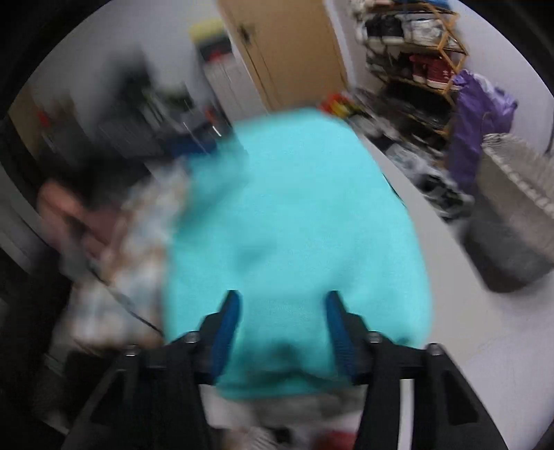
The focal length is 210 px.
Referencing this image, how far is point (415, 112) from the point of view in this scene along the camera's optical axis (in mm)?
775

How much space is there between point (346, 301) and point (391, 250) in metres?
0.046

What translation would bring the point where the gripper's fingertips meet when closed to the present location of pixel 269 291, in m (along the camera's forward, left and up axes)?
(0.012, 0.010, 0.003)

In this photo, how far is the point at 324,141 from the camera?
0.200m

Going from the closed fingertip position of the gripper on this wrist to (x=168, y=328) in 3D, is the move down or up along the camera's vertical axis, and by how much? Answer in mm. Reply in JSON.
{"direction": "down", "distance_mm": 35}

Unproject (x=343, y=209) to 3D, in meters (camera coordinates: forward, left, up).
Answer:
(0.151, -0.044, 0.023)

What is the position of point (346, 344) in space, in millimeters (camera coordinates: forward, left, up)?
(79, -26, -43)

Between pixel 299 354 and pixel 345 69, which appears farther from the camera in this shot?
pixel 345 69

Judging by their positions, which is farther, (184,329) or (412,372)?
(184,329)

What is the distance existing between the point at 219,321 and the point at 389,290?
0.312ft

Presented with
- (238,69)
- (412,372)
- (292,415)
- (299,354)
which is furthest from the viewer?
(238,69)

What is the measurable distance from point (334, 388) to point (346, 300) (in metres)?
0.109

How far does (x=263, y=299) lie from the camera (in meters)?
0.140

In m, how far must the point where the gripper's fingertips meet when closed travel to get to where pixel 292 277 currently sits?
0.017

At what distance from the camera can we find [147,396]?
4.9cm

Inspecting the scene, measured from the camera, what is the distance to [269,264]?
151 mm

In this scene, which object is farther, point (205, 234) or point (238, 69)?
point (238, 69)

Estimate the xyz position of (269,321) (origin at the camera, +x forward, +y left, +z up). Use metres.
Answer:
(0.129, 0.009, -0.051)

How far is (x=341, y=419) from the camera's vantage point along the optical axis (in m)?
0.142

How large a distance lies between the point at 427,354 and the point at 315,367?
69 mm

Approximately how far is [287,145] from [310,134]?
1.14 inches

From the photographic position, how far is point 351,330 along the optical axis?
8.3cm

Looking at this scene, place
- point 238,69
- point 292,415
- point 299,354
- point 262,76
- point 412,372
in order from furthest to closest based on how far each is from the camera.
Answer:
point 262,76
point 238,69
point 292,415
point 299,354
point 412,372

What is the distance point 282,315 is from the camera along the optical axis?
12.8 cm

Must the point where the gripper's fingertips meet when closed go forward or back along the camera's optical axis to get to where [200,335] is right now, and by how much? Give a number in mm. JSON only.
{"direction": "back", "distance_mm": 49}

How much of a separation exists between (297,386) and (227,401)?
0.094 meters

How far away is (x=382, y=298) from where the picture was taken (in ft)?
0.368
